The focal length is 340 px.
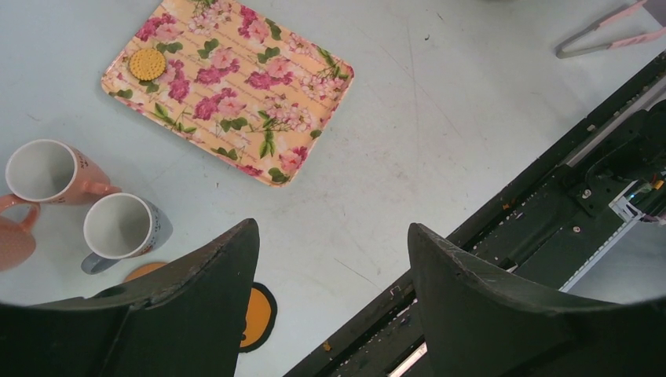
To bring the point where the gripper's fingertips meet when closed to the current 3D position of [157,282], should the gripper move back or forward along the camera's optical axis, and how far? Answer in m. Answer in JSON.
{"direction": "back", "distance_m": 0.068}

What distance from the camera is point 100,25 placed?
483mm

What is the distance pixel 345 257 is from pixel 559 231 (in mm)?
311

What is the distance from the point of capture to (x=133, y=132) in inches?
17.96

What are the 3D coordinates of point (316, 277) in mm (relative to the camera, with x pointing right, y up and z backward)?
(-24, -116, -441)

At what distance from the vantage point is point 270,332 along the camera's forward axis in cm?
42.1

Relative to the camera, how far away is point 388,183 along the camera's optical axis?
1.565 feet

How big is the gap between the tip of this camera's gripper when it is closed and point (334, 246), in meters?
0.308

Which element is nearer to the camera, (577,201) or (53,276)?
(53,276)

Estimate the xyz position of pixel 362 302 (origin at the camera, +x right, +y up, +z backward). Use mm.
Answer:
(35, -148, -440)

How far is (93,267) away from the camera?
355mm

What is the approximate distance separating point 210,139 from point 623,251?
2.014 ft

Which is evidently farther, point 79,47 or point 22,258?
point 79,47

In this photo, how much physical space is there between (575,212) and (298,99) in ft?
1.434

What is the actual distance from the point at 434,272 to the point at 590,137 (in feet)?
1.872

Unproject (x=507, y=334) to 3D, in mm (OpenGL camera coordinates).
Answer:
(32, -27, -63)

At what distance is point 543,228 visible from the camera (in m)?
0.482

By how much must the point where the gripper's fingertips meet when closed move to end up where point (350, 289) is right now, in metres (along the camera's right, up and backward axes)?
(0.022, -0.114, -0.293)

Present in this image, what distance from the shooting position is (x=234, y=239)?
0.117m

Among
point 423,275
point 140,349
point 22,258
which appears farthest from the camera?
point 22,258

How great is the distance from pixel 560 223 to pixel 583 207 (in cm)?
4.1

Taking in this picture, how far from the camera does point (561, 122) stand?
20.69 inches

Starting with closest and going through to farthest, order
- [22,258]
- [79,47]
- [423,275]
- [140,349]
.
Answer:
[140,349] < [423,275] < [22,258] < [79,47]

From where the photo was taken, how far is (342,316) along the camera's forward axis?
1.426 feet

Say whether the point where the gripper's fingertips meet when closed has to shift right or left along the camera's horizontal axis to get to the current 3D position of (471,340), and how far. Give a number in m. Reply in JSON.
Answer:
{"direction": "right", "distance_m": 0.035}

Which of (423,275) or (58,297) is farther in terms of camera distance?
(58,297)

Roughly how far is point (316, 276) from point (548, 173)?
37.8cm
